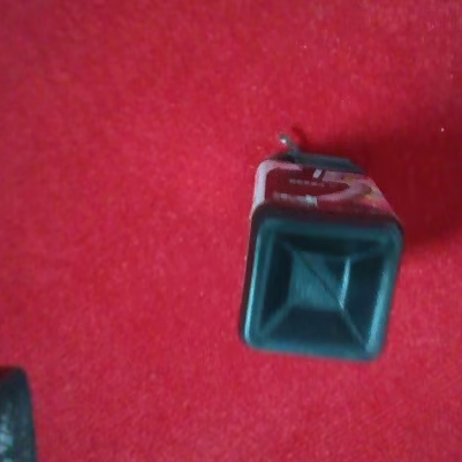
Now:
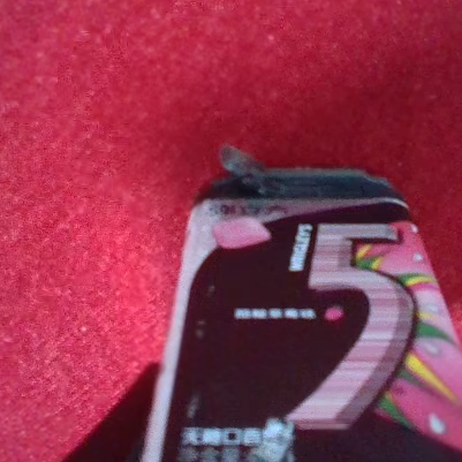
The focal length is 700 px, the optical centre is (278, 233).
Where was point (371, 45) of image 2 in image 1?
[350, 92]
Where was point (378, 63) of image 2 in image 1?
[354, 102]
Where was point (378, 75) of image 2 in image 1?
[353, 108]
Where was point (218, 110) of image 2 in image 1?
[271, 117]
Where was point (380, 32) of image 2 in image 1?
[355, 86]
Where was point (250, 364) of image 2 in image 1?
[279, 184]
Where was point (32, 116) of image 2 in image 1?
[180, 111]
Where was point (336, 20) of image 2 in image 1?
[334, 78]
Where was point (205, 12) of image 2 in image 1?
[271, 68]
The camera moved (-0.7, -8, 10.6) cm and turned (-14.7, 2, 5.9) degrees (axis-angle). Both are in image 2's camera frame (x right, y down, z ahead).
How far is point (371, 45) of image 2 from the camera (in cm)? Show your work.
Match in image 1: (350, 92)
Lens distortion: small
Without the rotation = (350, 92) rotated by (14.7, -2, -5.9) degrees = (305, -115)
Disparity in y = -115 - 45 = -160 px
Pixels from centre = -115 - 233 = -348 px
Depth = (focal length * move down - pixels from centre * move ahead) / disparity = (700 * (-8) - (-348) * 10.6) / (-160) = (-5600 - (-3688.8)) / (-160) = -1911.2 / (-160) = 11.9 cm
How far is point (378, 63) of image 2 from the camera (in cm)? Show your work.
Match in image 1: (354, 102)
Lens distortion: small
Without the rotation = (354, 102) rotated by (14.7, -2, -5.9) degrees = (310, -104)
Disparity in y = -104 - 63 = -167 px
Pixels from centre = -104 - 233 = -337 px
Depth = (focal length * move down - pixels from centre * move ahead) / disparity = (700 * (-8) - (-337) * 10.6) / (-167) = (-5600 - (-3572.2)) / (-167) = -2027.8 / (-167) = 12.1 cm
